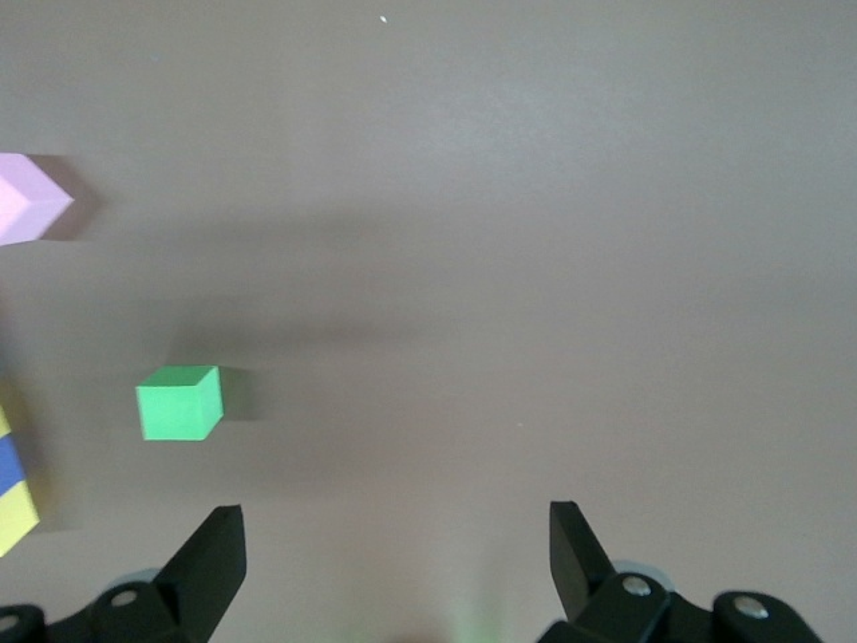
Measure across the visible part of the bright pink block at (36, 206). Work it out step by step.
Real size ≈ 7.2 cm
Opposite edges: (36, 165), (36, 239)
Size in pixels = 239 − 165 = 74 px
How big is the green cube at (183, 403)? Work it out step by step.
Real size ≈ 8.3 cm
Opposite edges: (138, 403), (221, 403)
Size in pixels = 221 − 138 = 83 px
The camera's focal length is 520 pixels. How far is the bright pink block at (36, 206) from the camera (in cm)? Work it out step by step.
Depth = focal length × real size ÷ size in pixels = 520 × 7.2 ÷ 74 = 50.6 cm
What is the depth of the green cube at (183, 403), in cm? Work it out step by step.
Depth = focal length × real size ÷ size in pixels = 520 × 8.3 ÷ 83 = 52.0 cm
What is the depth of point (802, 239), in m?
0.564
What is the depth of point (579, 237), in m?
0.554
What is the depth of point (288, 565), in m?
0.657
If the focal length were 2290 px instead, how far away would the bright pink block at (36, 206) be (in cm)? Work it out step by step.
Depth = focal length × real size ÷ size in pixels = 2290 × 7.2 ÷ 74 = 222.8 cm
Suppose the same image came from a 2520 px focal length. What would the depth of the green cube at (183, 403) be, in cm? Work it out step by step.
Depth = focal length × real size ÷ size in pixels = 2520 × 8.3 ÷ 83 = 252.0 cm
